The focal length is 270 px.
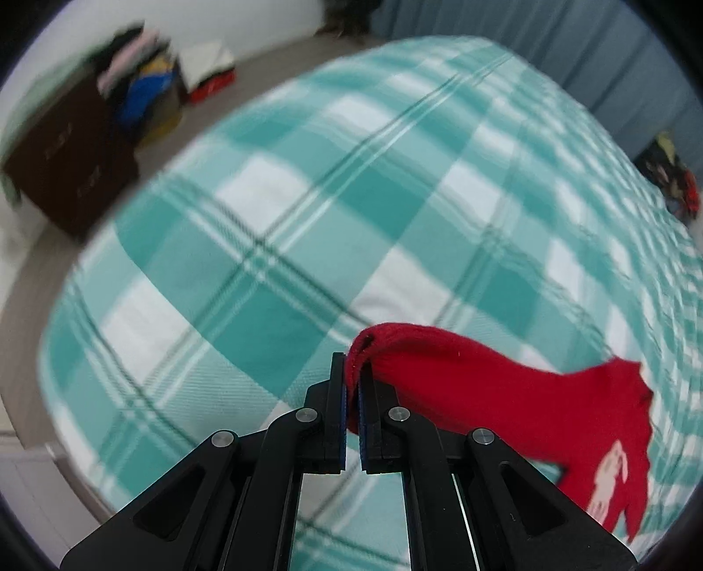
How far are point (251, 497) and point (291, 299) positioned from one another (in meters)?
0.18

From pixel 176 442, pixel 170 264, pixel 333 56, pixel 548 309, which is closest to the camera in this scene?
pixel 176 442

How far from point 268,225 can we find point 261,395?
0.483 feet

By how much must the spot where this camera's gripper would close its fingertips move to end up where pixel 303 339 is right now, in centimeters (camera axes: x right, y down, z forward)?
(-3.6, 0.5, 8.3)

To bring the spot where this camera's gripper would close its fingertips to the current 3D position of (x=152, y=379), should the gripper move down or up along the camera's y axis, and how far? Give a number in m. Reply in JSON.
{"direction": "down", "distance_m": 0.039}

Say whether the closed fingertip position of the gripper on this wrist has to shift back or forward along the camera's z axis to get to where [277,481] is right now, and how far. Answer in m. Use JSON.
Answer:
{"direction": "back", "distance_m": 0.081}

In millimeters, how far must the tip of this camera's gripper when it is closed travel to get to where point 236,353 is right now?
114

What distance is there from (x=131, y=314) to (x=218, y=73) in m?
1.54

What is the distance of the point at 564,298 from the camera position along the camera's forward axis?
0.851ft

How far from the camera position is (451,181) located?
28.8 centimetres

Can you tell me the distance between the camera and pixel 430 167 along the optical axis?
0.29 metres

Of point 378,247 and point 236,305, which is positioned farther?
point 378,247

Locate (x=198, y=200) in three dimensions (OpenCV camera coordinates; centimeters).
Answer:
(-14.8, -8.9, 22.9)

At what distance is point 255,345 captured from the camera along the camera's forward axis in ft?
0.67

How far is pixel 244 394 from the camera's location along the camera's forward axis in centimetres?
18.9

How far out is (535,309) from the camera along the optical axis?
24.8 centimetres

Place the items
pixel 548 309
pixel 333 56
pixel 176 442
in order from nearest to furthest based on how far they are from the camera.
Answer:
pixel 176 442
pixel 548 309
pixel 333 56

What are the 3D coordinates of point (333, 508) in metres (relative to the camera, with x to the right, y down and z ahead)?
(-0.012, 0.173, 0.163)

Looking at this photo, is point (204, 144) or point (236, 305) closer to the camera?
point (236, 305)

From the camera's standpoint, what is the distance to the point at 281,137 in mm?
270

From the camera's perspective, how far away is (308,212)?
0.24 m

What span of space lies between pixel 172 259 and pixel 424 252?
23.8cm

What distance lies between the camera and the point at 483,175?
305 mm

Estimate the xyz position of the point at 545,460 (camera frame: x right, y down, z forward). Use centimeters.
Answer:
(20.7, 17.9, 18.6)

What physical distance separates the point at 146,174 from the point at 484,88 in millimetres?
1262

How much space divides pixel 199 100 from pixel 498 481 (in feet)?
5.53
